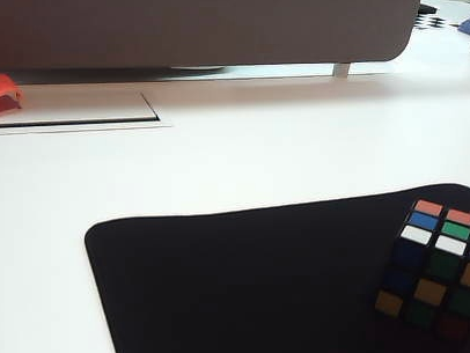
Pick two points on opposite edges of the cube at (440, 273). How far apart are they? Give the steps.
True size ≈ 7.9 cm
Opposite edges: (418, 326), (467, 211)
Apparent size = sqrt((467 - 418)^2 + (326 - 211)^2) = 125 px
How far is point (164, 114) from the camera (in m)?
0.612
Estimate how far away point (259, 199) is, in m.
0.457
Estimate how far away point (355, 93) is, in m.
0.732
